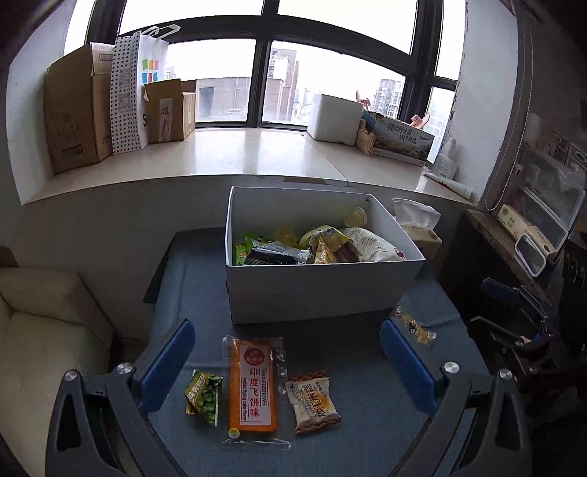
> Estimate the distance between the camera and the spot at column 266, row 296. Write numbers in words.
Two hundred eighty-four millimetres.
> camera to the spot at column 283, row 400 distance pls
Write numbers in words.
Two hundred forty-one millimetres.
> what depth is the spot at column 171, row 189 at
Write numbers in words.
Three hundred ninety-seven millimetres.
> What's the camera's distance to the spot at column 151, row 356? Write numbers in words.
Seventy-one millimetres.
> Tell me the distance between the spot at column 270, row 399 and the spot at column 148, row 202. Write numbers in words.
Four hundred thirty millimetres.
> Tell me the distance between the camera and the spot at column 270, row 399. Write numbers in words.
Two hundred thirty millimetres.
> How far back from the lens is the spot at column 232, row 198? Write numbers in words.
Three hundred seventy-one millimetres.
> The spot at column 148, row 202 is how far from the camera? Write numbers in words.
Four hundred millimetres.
